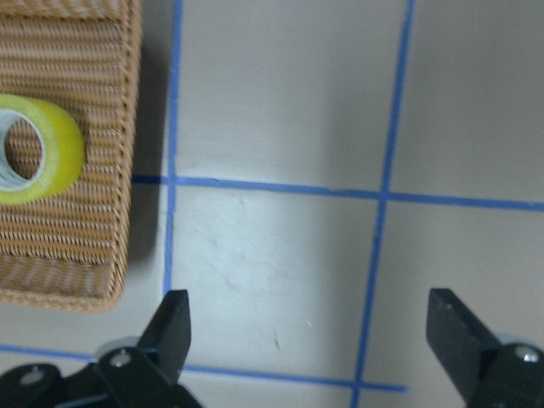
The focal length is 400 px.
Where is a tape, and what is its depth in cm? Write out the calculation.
Location: (55, 127)
Endpoints: (42, 100), (42, 197)
Size in pixels = 197 - 100 = 97 px
True size ≈ 9.9 cm
Distance = focal length × true size / size in pixels = 400 × 9.9 / 97 = 40.8 cm
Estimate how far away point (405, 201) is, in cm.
44.0
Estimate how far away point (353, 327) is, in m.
0.469
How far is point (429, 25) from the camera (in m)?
0.407
